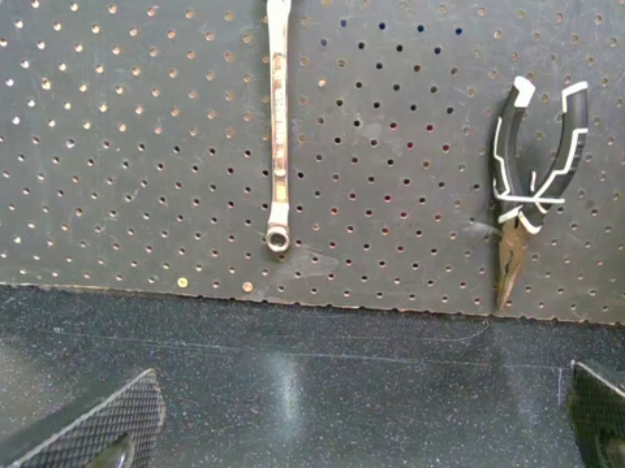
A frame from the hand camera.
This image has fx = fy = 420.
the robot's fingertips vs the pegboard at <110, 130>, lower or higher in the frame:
lower
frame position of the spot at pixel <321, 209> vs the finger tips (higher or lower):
higher
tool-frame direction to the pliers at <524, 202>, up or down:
down
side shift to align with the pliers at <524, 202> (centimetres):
10.0 right
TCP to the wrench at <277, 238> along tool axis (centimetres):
21.4
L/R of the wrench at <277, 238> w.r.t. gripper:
left
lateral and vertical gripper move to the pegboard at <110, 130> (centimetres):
19.2 left and 0.6 up
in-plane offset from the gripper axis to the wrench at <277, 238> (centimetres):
7.3 left and 7.3 down
